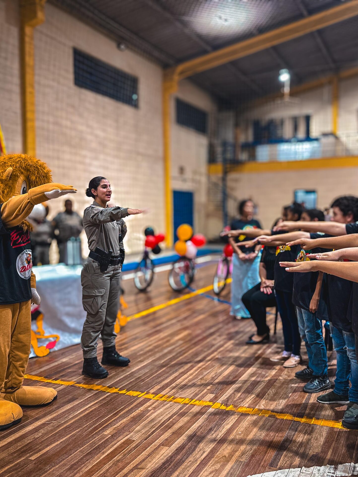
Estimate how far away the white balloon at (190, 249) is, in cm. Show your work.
Endpoints: (190, 240), (189, 258)
Real span ≈ 32.5 cm
Apparent span = √((190 − 189)² + (258 − 240)²) = 18 px
Focal length ≈ 400 px
Depth = focal length × real span ÷ apparent span = 400 × 32.5 ÷ 18 = 722.2 cm
